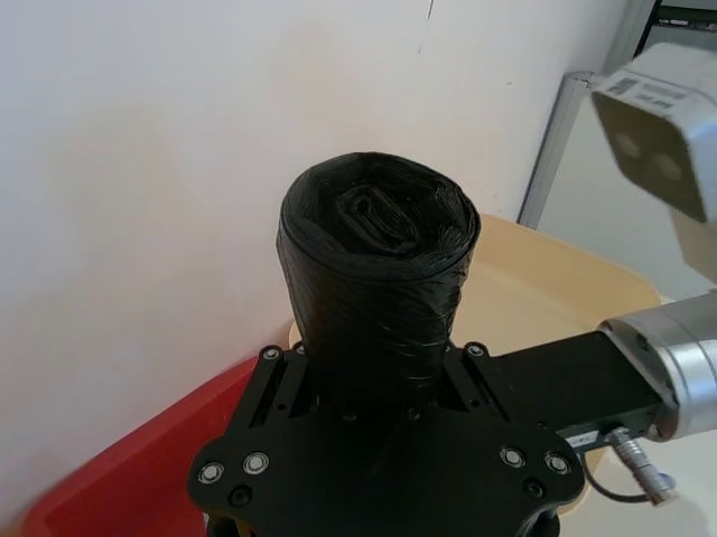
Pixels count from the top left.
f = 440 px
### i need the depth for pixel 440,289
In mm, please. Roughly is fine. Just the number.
101

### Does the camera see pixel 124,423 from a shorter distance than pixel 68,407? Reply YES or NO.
NO

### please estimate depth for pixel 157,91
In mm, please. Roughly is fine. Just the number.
207

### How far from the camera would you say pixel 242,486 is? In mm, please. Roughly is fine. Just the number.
99

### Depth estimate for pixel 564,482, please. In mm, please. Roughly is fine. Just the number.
99

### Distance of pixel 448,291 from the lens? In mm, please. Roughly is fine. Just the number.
104

